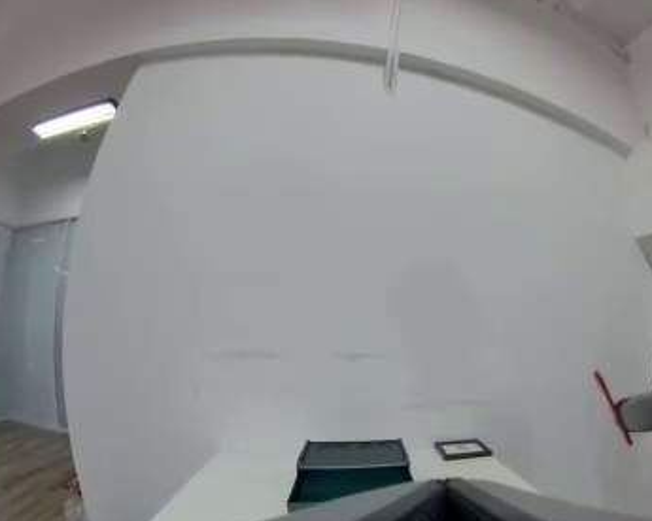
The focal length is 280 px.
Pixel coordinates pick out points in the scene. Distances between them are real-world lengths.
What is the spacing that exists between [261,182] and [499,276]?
31.25 inches

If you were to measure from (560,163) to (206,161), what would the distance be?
1.289 meters

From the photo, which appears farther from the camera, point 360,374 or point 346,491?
point 360,374

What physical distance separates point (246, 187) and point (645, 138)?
74.62 inches

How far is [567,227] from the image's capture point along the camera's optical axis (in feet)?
2.804

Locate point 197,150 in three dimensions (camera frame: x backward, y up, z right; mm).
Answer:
(-972, 359, -418)

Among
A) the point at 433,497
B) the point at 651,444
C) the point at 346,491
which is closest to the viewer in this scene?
the point at 433,497

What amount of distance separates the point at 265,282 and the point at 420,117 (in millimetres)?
750

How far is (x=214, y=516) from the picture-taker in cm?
41.3

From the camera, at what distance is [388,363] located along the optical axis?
75.6cm

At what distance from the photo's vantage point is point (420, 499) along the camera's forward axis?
64mm

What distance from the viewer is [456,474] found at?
1.627ft

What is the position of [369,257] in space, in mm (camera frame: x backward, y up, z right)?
(-843, 10, 123)

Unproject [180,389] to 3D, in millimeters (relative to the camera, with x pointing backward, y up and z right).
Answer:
(-776, -332, -434)

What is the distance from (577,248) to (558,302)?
0.259 meters

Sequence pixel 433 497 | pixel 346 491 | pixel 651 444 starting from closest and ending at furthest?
pixel 433 497 → pixel 346 491 → pixel 651 444

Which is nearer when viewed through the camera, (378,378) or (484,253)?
(378,378)

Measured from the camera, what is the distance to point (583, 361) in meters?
0.703

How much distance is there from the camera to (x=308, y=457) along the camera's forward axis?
53.7cm

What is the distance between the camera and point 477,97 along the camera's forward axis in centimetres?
101.6

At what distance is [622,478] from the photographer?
1.708 ft

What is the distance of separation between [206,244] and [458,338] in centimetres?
78.8

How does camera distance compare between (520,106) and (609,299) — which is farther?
(520,106)
